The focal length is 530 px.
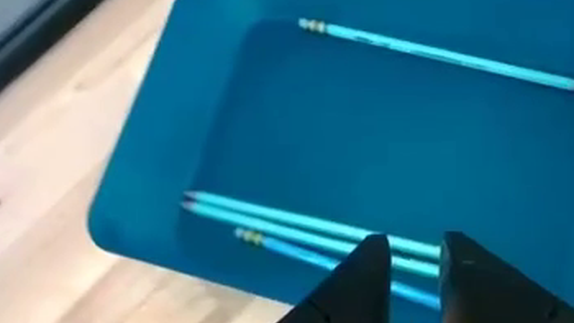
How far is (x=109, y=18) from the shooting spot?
406 mm

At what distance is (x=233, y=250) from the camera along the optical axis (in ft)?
1.065

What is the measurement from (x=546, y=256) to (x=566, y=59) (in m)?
0.116

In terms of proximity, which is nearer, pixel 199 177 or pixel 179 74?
pixel 179 74

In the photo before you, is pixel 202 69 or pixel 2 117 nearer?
pixel 202 69

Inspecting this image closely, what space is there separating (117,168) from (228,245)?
0.079 meters

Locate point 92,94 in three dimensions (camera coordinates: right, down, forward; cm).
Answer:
(-13.2, -4.6, 39.0)

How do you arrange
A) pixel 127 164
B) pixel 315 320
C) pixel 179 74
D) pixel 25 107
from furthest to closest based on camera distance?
pixel 25 107 > pixel 179 74 > pixel 127 164 > pixel 315 320

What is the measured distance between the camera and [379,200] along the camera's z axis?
312 millimetres

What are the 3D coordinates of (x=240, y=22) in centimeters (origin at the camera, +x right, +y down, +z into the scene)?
(-3.0, -9.3, 36.4)

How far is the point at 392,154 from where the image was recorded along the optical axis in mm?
318

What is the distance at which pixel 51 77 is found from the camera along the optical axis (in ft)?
1.323

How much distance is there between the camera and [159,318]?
0.328 meters

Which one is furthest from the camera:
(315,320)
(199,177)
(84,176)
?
(84,176)

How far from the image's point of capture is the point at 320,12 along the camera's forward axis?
343 millimetres

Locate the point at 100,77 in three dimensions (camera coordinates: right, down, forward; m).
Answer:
(-0.128, -0.058, 0.392)

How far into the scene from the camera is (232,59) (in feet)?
1.200

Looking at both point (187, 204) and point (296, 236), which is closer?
point (296, 236)

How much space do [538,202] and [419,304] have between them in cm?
9.0

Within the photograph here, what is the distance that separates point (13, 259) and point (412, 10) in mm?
297

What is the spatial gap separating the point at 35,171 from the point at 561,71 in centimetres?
34.7

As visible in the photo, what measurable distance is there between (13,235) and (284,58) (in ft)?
0.694

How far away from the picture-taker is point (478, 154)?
304mm
